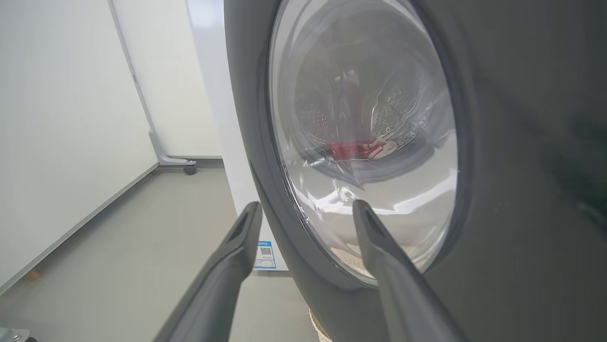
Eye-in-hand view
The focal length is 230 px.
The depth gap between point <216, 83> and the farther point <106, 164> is 476 millimeters.
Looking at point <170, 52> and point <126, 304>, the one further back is point <170, 52>.
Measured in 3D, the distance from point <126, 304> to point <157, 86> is 876 millimeters.
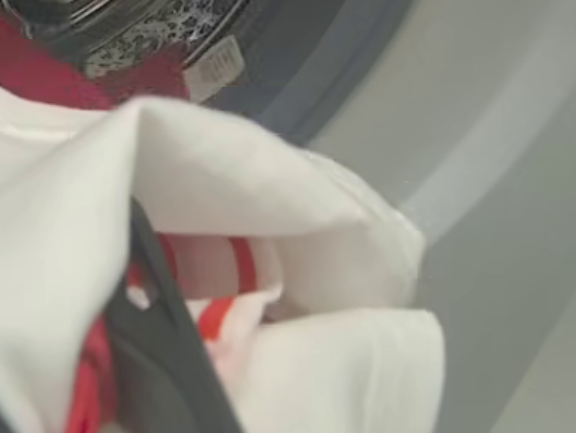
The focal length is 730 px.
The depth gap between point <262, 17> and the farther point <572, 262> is 84 millimeters.
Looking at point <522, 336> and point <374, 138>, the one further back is point <522, 336>.
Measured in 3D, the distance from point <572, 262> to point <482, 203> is 79 millimeters.
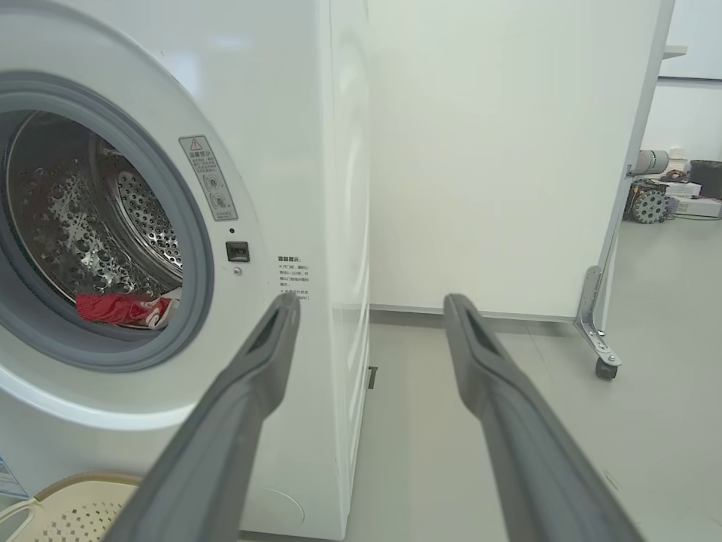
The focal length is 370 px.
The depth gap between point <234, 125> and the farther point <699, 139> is 2695 millimeters.
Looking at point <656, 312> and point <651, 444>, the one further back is point <656, 312>.
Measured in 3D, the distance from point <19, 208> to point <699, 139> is 4186 millimeters.
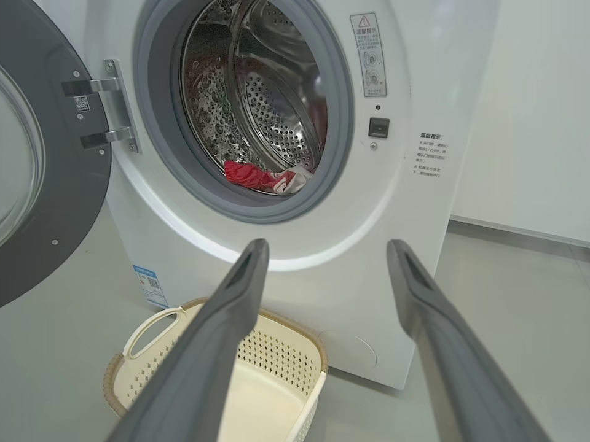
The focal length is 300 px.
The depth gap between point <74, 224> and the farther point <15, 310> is 261 millimeters.
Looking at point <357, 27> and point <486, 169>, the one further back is point <486, 169>.
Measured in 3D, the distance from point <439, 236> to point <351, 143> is 148 millimeters.
